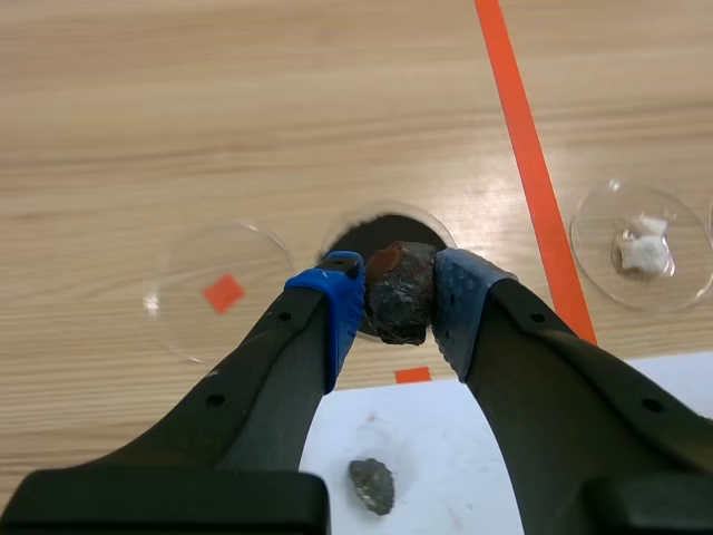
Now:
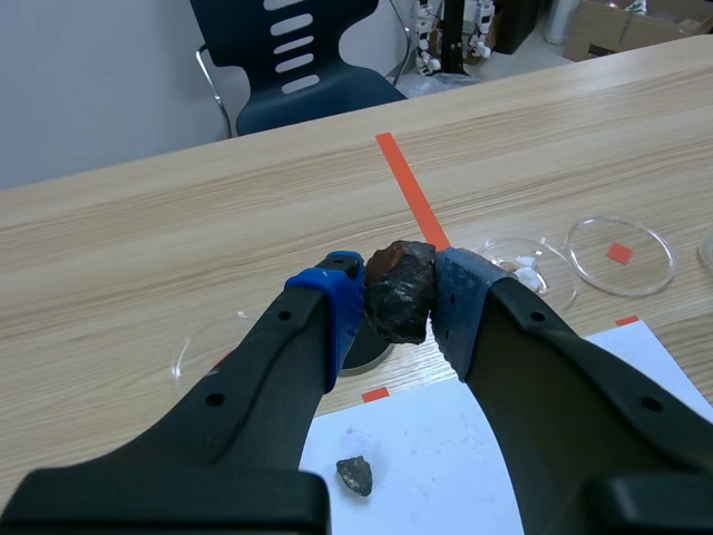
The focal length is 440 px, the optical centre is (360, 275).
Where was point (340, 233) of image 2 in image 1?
[399, 128]
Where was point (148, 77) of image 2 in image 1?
out of view
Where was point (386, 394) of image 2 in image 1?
[426, 376]
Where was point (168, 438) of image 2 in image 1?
on the gripper
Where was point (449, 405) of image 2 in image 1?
hidden
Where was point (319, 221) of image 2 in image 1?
[372, 103]
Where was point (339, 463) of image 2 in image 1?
[352, 466]
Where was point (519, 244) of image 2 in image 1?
[646, 195]
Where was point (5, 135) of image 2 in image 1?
out of view
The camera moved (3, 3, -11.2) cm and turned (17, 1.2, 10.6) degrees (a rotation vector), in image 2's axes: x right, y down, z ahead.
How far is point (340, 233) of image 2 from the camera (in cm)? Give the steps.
Match in image 1: (399, 128)
Lens distortion: small
Corrected for the turn = (399, 128) rotated by (-17, -1.2, -10.6) degrees = (373, 260)
Parallax in x = 373 - 340 = 33 px
Pixels from centre = 373 - 360 = 13 px
Depth = (focal length * move right - pixels from centre * move ahead) / parallax = (440 * 3 - 13 * (-11.2)) / 33 = (1320 - (-145.6)) / 33 = 1465.6 / 33 = 44.4 cm
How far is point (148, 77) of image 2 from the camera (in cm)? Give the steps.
Match in image 1: out of view, so can't triangulate
Estimated depth ~ 98.3 cm
